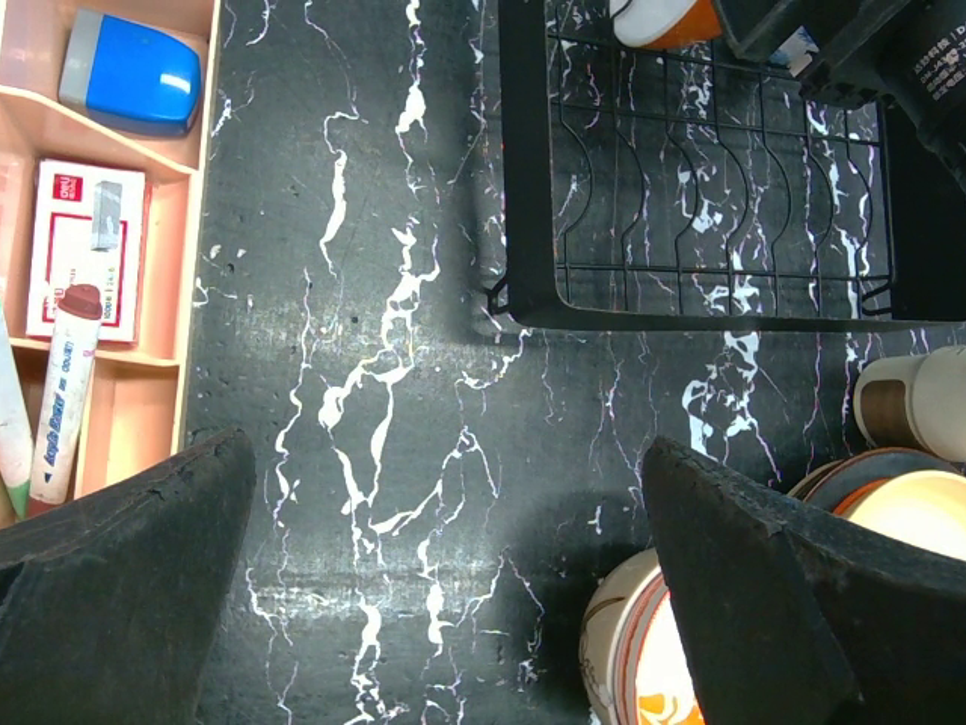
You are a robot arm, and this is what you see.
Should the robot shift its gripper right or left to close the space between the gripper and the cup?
Right
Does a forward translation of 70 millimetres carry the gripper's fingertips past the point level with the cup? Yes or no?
No
